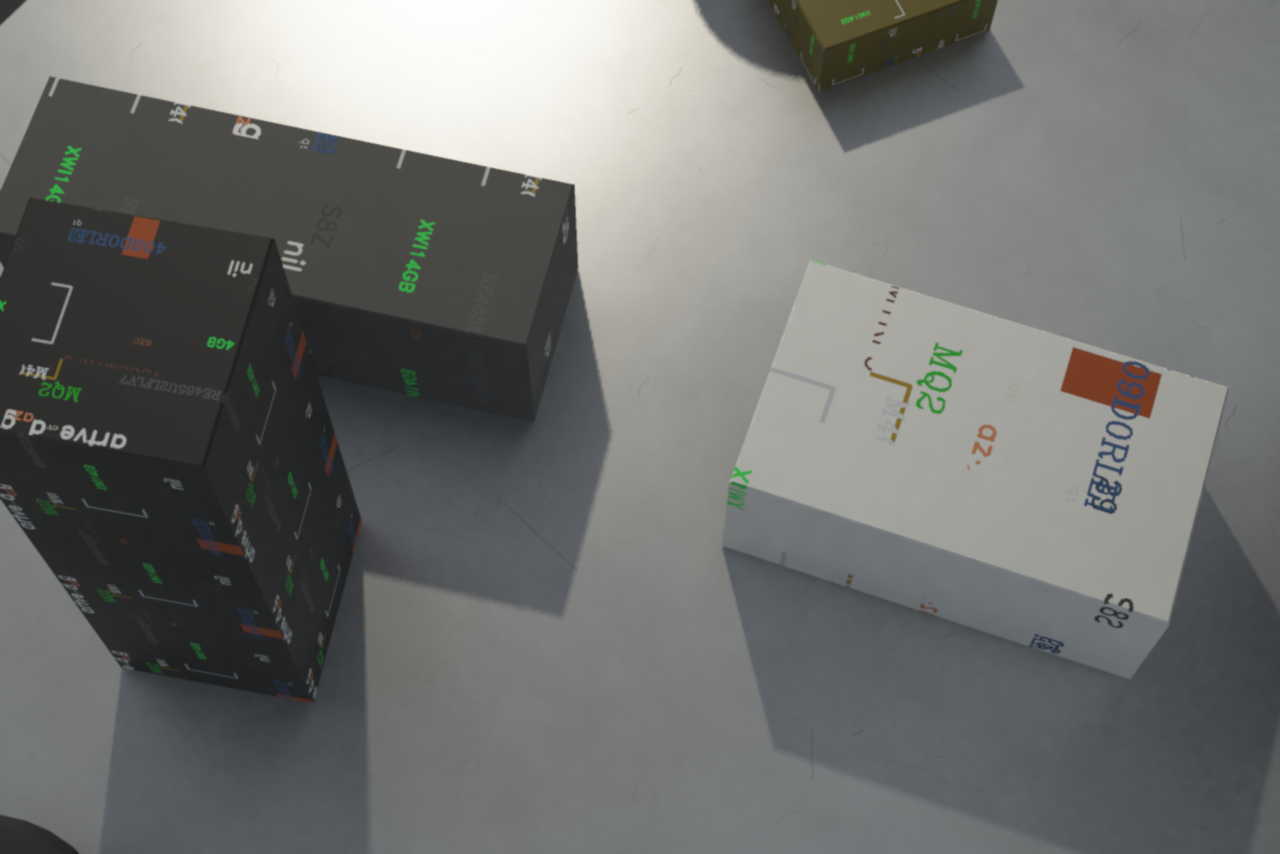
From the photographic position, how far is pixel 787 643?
736mm

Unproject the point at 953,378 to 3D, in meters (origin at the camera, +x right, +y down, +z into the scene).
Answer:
(0.110, -0.017, 0.715)

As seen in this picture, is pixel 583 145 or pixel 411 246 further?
pixel 583 145

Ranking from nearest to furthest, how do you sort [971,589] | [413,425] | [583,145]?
[971,589] → [413,425] → [583,145]

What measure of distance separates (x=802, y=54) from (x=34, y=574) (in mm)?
368

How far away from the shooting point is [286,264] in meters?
0.728

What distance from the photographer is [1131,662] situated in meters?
0.716

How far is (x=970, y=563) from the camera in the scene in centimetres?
68.9

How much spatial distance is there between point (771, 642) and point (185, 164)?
0.277 metres

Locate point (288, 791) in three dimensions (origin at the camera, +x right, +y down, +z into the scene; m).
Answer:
(-0.123, 0.128, 0.712)

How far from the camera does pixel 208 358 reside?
0.550 meters

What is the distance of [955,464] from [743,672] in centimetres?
10.8

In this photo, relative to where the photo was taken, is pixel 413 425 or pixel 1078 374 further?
pixel 413 425

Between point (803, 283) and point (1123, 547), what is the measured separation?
14.6 cm

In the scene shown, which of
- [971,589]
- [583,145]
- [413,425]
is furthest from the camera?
[583,145]

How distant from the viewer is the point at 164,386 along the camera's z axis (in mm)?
547

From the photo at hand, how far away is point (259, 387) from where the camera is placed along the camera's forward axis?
578 mm

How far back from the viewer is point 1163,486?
698 millimetres

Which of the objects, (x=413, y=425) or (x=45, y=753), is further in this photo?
(x=413, y=425)

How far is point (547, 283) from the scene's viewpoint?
731mm

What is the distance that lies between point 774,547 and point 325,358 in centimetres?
18.3

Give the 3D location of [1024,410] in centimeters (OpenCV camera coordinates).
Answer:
(13.4, -0.6, 71.0)

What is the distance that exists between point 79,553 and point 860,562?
26.9 centimetres
